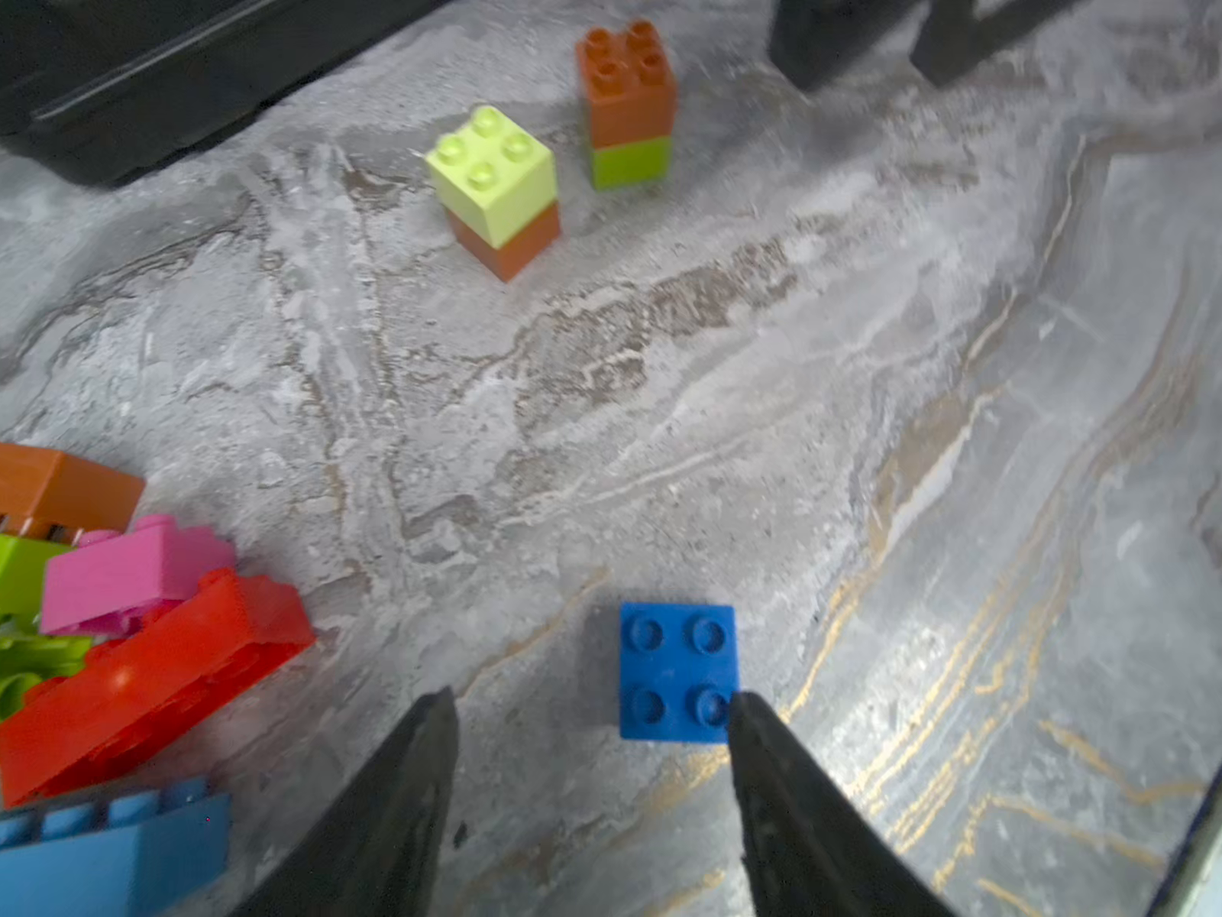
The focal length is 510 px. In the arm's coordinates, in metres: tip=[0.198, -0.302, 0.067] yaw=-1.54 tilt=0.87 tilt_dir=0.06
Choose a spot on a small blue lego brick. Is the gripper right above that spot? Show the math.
Small blue lego brick: pixel (678, 672)
Going straight down, the gripper lands at: (598, 702)
Offset right in the picture: about 0.021 m
Offset up in the picture: about 0.007 m
Picture right, in the arm's axes = (cos(yaw), sin(yaw)) = (cos(-1.54), sin(-1.54)) = (0.031, -1.000)
Picture up, in the arm's axes = (-sin(yaw), cos(yaw)) = (1.000, 0.031)
Move = offset right * picture right + offset up * picture up = 0.021 * (0.031, -1.000) + 0.007 * (1.000, 0.031) = (0.008, -0.021) m
Target = tip + move = (0.198, -0.302) + (0.008, -0.021) = (0.206, -0.323) m
Length of the move = sqrt(0.008^2 + (-0.021)^2) = 0.022 m
Lined up (within 0.02 m)? 0.022 >= 0.02, so no
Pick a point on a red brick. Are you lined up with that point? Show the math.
Red brick: pixel (144, 683)
Going straight down, the gripper lands at: (598, 702)
Offset right in the picture: about -0.113 m
Offset up in the picture: about 0.005 m
Picture right, in the arm's axes = (cos(yaw), sin(yaw)) = (cos(-1.54), sin(-1.54)) = (0.031, -1.000)
Picture up, in the arm's axes = (-sin(yaw), cos(yaw)) = (1.000, 0.031)
Move = offset right * picture right + offset up * picture up = -0.113 * (0.031, -1.000) + 0.005 * (1.000, 0.031) = (0.001, 0.113) m
Target = tip + move = (0.198, -0.302) + (0.001, 0.113) = (0.199, -0.189) m
Length of the move = sqrt(0.001^2 + 0.113^2) = 0.113 m
Lined up (within 0.02 m)? 0.113 >= 0.02, so no
